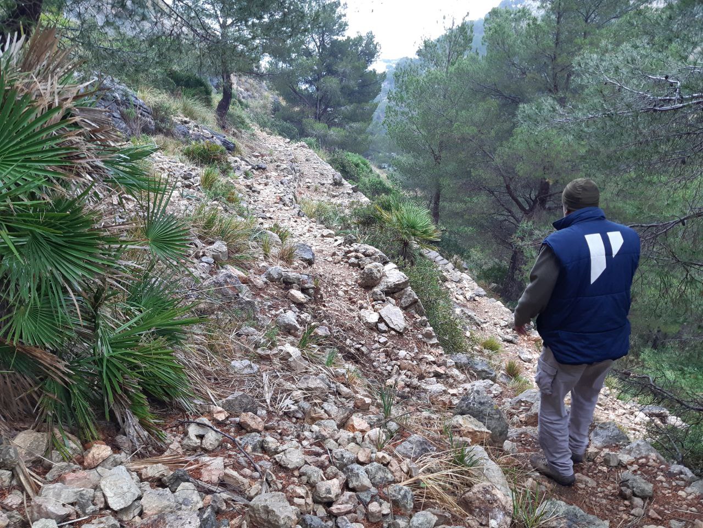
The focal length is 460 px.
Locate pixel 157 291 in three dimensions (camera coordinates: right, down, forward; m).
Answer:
(-1.24, 0.17, 2.97)

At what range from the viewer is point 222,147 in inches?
415

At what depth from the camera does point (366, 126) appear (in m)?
27.6

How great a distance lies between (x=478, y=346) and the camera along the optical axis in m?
7.16

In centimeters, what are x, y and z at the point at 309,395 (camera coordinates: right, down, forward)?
(-31, 96, 340)

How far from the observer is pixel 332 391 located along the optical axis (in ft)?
11.9

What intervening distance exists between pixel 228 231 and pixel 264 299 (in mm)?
1365

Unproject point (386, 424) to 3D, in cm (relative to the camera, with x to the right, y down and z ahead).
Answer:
(24, 112, 323)

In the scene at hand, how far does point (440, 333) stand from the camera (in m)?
6.43

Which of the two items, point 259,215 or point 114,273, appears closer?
point 114,273

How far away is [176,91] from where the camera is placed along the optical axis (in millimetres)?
15953

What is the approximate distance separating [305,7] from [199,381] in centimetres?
856

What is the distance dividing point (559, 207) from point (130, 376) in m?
13.4

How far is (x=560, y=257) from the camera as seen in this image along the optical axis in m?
2.79

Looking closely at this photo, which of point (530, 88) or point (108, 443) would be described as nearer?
point (108, 443)

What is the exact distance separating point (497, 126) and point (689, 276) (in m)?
9.94

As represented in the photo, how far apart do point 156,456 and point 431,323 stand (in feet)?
15.3

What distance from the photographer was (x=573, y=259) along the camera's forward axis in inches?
110

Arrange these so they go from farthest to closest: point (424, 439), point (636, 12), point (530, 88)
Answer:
point (530, 88)
point (636, 12)
point (424, 439)

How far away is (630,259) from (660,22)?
179 inches

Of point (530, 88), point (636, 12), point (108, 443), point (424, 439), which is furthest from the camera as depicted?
point (530, 88)

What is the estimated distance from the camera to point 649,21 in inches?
236

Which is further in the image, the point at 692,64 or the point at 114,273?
the point at 692,64
